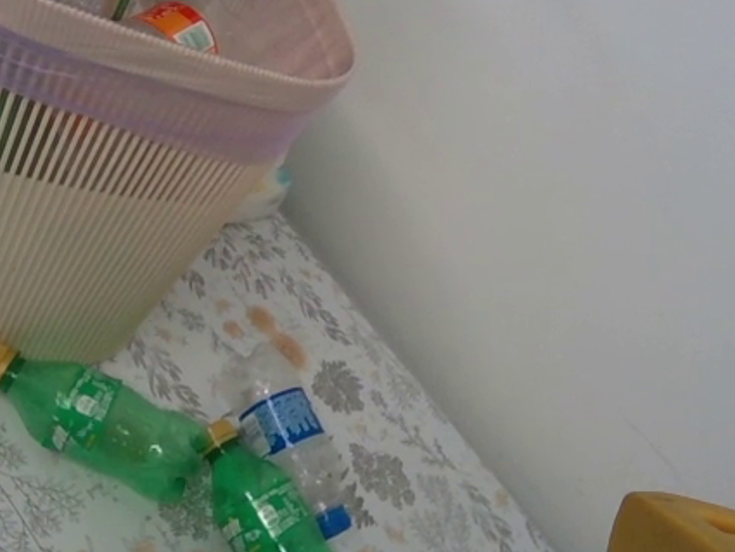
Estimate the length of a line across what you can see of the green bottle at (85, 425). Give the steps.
Real size ≈ 5.7 cm
Endpoints: (70, 457), (108, 378)
Size in the image = √((108 − 70)² + (457 − 378)²) = 88 px
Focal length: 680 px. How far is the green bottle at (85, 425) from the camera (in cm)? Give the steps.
Distance = focal length × real size ÷ size in the image = 680 × 5.7 ÷ 88 = 44.0 cm
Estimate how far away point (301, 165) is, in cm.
80.4
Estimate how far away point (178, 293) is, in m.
0.62
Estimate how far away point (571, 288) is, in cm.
63.9
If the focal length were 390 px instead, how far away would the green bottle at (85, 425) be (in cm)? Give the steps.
Distance = focal length × real size ÷ size in the image = 390 × 5.7 ÷ 88 = 25.3 cm
